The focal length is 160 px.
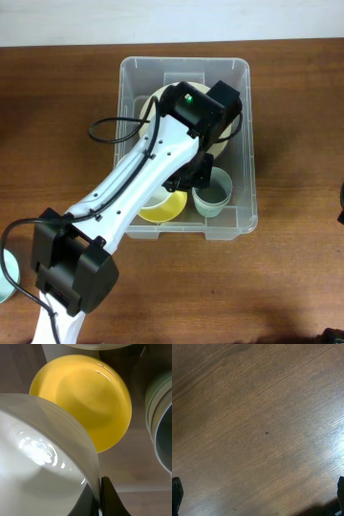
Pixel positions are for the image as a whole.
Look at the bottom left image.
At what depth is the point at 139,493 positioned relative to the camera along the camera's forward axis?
29.5cm

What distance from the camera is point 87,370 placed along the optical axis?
202 millimetres

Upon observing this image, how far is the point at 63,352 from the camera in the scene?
209mm

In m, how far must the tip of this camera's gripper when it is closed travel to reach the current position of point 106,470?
0.20

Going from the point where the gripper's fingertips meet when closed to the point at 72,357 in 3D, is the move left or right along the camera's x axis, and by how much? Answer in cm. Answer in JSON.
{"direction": "left", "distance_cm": 2.2}

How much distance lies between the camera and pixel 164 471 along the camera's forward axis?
26.0 centimetres

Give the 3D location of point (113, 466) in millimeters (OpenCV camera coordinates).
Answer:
(49, 65, 277)

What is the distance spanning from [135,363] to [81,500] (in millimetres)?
186

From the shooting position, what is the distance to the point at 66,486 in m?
0.14

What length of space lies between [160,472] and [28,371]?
0.27 meters

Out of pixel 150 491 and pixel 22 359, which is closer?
pixel 22 359

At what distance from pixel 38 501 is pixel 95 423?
0.425 ft

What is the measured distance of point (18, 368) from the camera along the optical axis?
23.3 cm

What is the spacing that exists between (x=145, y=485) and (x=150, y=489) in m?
0.01

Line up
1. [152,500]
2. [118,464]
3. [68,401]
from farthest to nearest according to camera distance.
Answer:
1. [152,500]
2. [118,464]
3. [68,401]

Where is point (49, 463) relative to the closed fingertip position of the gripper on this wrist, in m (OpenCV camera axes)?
(-0.041, -0.004, 0.047)

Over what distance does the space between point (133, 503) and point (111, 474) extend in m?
0.09

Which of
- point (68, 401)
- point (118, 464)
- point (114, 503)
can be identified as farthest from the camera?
point (118, 464)

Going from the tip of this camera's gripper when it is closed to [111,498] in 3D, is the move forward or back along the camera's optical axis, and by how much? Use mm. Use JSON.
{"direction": "back", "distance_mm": 29}

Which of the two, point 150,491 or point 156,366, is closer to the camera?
point 156,366

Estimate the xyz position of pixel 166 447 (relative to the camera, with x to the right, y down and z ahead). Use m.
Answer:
(0.075, 0.016, 0.138)

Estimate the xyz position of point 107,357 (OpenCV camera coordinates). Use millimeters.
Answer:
(29, -95, 200)

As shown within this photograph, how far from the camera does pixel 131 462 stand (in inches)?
10.45

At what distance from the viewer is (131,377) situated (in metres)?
0.20

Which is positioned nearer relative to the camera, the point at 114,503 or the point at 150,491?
the point at 114,503

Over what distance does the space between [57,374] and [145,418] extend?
13.7 cm

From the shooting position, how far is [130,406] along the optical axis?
171 millimetres
